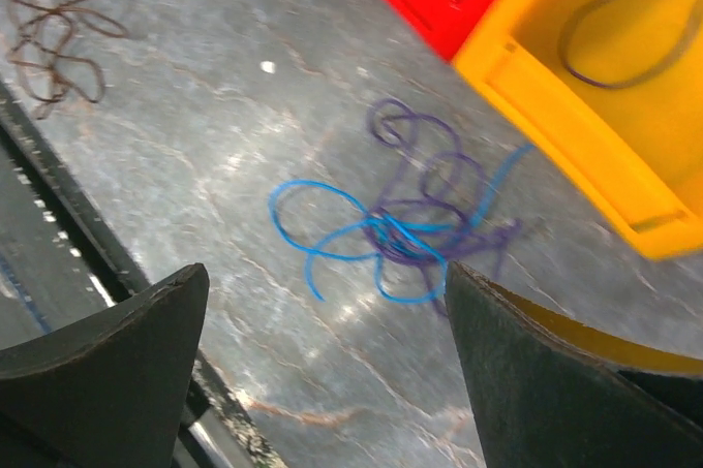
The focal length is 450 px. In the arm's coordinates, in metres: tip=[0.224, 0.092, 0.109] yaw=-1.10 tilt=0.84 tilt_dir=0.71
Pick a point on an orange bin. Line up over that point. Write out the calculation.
Orange bin: at (658, 143)
Going straight down, the gripper lands at: (372, 238)
Error right in the image ≈ 0.134 m
Error up in the image ≈ 0.049 m
Image right, in the arm's axes = (cos(yaw), sin(yaw)) = (cos(-1.10), sin(-1.10)) = (0.454, -0.891)
Image up, in the arm's axes = (-sin(yaw), cos(yaw)) = (0.891, 0.454)
Move = error right · image right + error up · image up = 0.134 · (0.454, -0.891) + 0.049 · (0.891, 0.454) = (0.104, -0.097) m
New position = tip + move = (0.224, 0.092) + (0.104, -0.097) = (0.328, -0.005) m
Length of the move = √(0.104² + (-0.097)²) = 0.142 m
Lined up before the move (within 0.02 m)? 0.142 ≥ 0.02, so no
